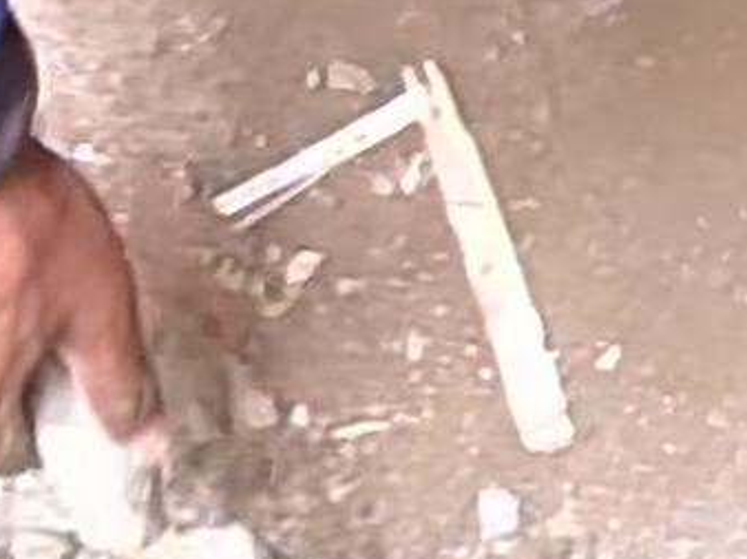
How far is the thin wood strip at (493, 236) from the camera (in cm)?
64.7
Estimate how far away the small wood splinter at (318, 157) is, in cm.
65.7
